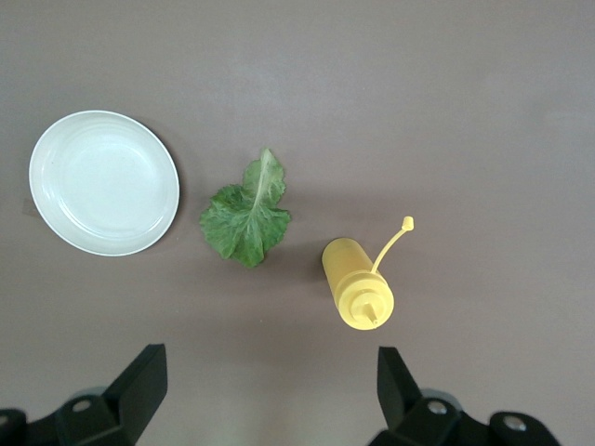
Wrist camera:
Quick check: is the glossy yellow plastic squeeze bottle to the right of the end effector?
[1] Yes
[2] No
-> [1] Yes
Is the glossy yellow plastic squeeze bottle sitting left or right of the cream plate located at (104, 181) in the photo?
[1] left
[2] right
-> [2] right
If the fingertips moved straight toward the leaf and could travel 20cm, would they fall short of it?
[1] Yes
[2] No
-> [1] Yes
